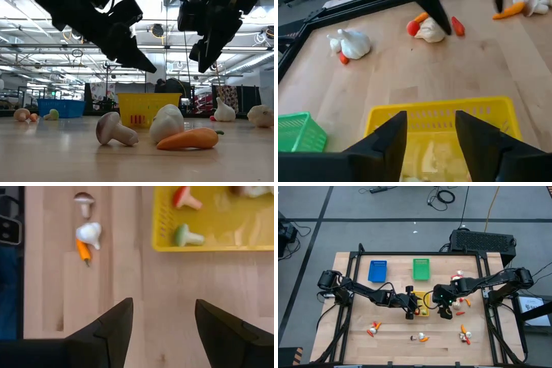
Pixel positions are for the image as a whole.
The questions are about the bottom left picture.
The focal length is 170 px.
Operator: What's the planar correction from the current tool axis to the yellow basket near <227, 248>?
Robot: Right by 58 millimetres, up by 27 millimetres
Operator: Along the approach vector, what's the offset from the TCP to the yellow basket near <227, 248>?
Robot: 54 millimetres
